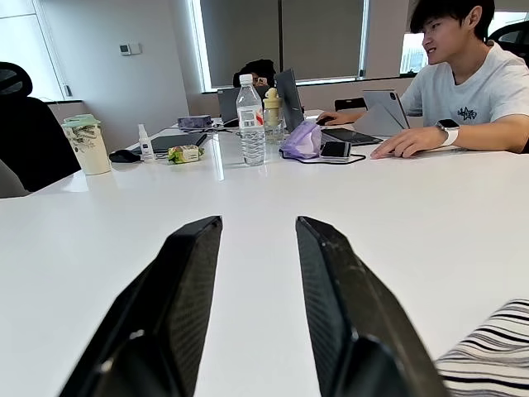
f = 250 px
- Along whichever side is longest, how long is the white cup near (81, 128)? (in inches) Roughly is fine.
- That's around 6 inches.
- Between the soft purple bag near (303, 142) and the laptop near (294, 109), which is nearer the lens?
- The soft purple bag sits closer.
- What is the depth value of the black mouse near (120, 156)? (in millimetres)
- About 770 millimetres from the camera.
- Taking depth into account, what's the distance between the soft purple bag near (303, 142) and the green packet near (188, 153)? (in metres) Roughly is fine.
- ~0.33 metres
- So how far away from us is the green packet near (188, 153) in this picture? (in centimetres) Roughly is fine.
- It's about 72 centimetres away.
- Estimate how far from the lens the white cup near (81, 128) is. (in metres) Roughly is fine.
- Maybe 0.61 metres.
